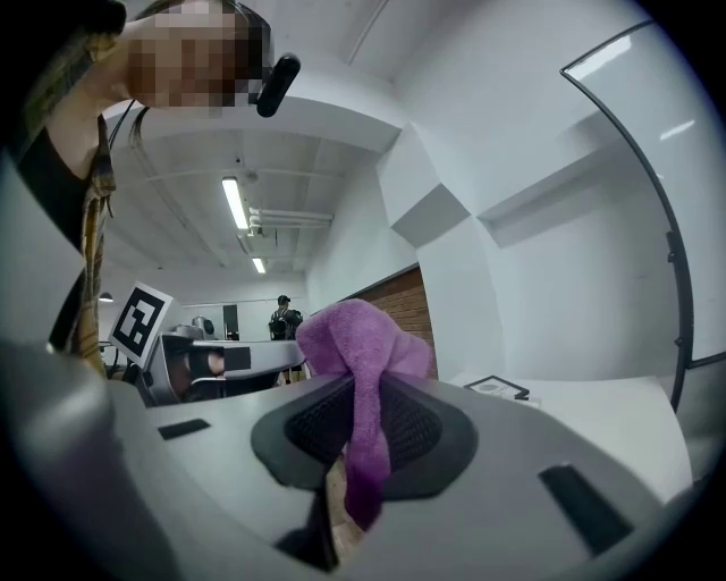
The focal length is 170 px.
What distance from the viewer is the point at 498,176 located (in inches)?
21.57

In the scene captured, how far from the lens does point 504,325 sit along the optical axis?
1.949 feet

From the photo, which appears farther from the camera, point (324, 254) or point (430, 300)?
point (324, 254)

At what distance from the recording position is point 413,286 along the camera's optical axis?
1369 millimetres

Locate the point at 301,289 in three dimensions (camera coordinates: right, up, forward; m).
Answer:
(-2.076, -0.063, 5.248)

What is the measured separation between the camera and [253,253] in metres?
3.650

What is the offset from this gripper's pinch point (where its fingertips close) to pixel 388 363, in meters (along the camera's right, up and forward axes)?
(0.021, 0.003, 0.000)

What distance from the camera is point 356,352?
0.101 meters

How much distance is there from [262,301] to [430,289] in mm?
5389

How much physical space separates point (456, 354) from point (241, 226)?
3388 mm

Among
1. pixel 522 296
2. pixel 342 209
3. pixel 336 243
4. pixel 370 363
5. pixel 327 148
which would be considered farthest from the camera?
pixel 336 243

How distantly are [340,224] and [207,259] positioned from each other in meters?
5.132

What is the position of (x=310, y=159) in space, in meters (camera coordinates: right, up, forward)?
(-0.751, 1.718, 1.917)

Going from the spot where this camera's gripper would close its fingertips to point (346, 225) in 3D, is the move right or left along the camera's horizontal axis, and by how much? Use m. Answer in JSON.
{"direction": "left", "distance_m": 0.261}

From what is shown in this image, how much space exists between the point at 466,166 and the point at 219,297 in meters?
6.376

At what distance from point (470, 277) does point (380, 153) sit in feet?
3.206

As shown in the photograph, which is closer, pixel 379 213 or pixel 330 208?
pixel 379 213

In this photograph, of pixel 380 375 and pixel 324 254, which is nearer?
pixel 380 375

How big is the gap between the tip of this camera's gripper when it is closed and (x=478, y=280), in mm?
763

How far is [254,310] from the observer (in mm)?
4792

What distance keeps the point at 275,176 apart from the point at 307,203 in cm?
71.4

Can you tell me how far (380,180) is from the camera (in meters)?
1.045

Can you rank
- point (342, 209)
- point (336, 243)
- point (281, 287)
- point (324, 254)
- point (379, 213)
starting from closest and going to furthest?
point (379, 213) → point (342, 209) → point (336, 243) → point (324, 254) → point (281, 287)

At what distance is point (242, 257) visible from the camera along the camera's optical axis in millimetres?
4347

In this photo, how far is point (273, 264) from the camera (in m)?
4.668

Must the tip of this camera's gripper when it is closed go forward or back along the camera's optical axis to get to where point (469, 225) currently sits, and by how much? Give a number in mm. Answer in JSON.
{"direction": "forward", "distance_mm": 585}

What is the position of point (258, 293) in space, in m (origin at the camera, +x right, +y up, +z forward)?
(-3.412, -0.169, 4.875)
